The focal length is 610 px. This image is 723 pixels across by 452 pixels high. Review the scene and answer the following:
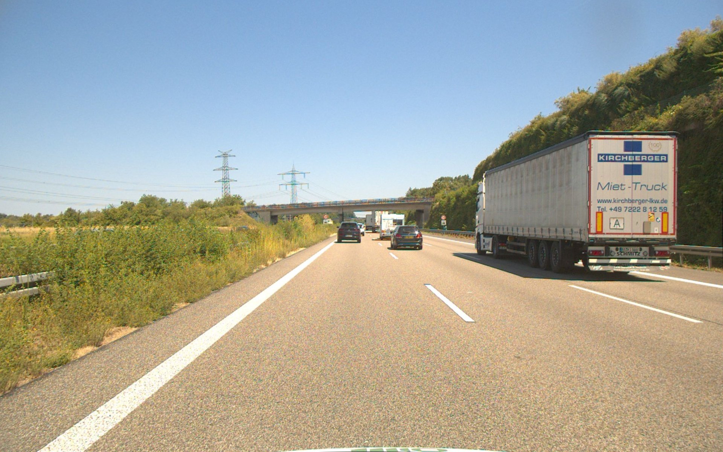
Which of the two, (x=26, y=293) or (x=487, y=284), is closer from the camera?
(x=26, y=293)

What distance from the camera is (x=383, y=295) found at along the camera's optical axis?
13.0 meters

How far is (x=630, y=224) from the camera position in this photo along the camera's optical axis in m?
16.2

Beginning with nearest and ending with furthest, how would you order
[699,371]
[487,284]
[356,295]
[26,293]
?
[699,371] → [26,293] → [356,295] → [487,284]

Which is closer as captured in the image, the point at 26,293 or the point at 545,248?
the point at 26,293

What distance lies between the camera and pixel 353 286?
15.0 meters

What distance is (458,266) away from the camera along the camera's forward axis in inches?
863

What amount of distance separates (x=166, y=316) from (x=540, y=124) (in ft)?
234

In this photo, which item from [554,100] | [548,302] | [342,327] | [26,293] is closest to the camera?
[26,293]

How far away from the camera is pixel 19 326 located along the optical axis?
693 centimetres

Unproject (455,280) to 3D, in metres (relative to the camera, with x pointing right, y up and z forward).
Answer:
(2.46, -1.53, 16.95)

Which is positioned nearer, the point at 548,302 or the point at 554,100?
the point at 548,302

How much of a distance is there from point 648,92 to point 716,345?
44116 millimetres

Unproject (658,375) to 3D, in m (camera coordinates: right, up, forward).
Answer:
(2.97, -1.49, 6.22)

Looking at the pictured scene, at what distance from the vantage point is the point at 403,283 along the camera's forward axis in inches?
622

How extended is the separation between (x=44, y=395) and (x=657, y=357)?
255 inches

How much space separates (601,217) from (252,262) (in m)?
10.9

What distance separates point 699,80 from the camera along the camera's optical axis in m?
40.0

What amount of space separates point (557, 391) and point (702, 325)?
503 cm

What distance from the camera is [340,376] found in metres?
6.13

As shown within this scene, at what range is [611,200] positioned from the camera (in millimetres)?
16122

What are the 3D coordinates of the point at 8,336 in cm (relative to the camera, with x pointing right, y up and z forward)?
(-353, -108, 599)

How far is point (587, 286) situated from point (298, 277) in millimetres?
7743
